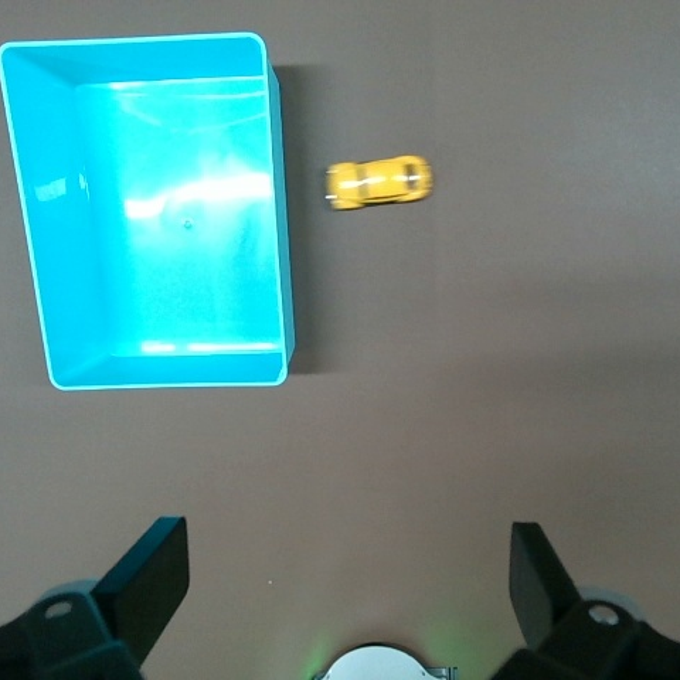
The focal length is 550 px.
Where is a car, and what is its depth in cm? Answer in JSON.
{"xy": [378, 180], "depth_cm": 57.5}
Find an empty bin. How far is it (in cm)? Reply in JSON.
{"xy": [153, 257], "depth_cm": 62.1}
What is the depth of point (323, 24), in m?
0.566
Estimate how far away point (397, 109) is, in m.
0.583
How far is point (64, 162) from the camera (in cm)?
57.1
